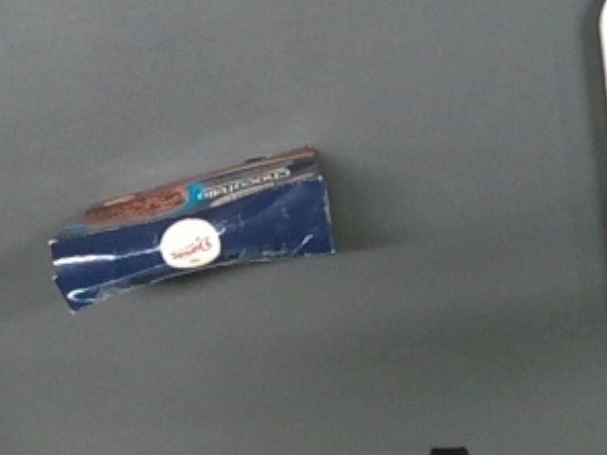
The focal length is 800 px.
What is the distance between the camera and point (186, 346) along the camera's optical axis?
0.523 metres

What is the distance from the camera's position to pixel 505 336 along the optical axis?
531mm

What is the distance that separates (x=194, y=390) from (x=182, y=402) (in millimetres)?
12

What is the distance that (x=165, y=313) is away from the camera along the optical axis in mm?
515

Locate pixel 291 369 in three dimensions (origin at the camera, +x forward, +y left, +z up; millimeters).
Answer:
(530, 9, -93)

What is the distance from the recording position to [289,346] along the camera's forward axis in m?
0.526

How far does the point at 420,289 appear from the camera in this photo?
0.519 metres

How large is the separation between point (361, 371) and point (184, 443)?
0.425 ft

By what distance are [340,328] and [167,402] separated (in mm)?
126

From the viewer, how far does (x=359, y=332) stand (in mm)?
525

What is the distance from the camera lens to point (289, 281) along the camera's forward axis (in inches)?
20.15

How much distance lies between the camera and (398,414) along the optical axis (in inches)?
21.32

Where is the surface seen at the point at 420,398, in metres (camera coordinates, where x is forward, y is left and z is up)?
(0.539, -0.076, -0.113)

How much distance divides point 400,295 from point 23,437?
27.0 centimetres

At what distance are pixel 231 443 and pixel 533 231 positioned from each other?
242 millimetres

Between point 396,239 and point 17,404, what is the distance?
274mm

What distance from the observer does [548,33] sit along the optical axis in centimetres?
47.0

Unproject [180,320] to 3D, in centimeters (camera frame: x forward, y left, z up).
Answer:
(51.7, 8.1, -6.0)
